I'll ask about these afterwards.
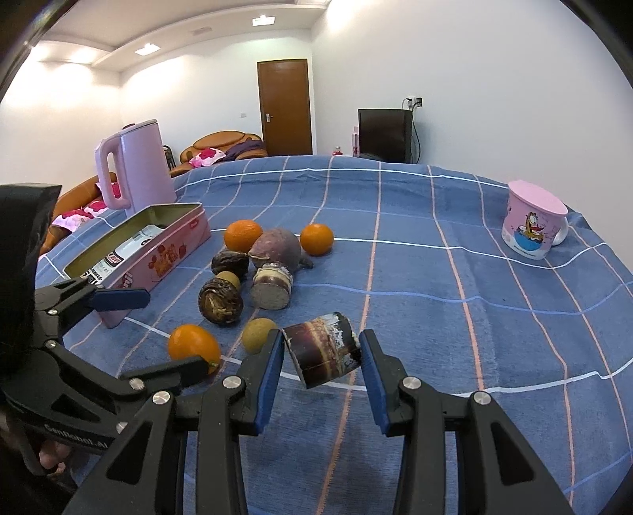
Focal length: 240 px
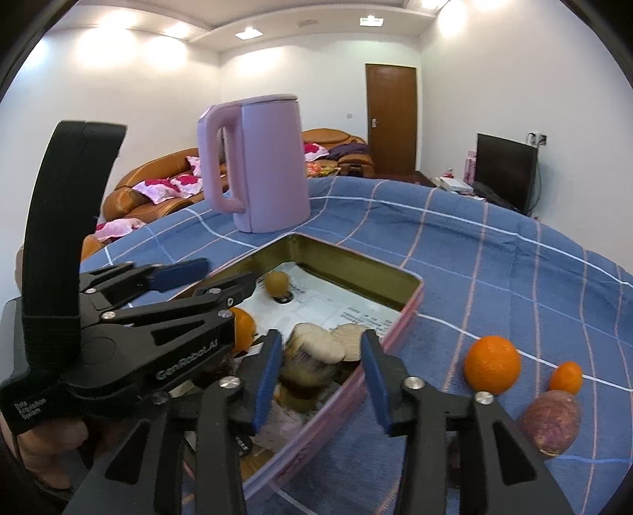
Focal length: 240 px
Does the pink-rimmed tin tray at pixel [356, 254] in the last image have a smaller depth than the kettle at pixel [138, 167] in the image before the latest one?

yes

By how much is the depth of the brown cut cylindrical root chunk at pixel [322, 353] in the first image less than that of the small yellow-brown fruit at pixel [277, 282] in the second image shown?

4.6 in

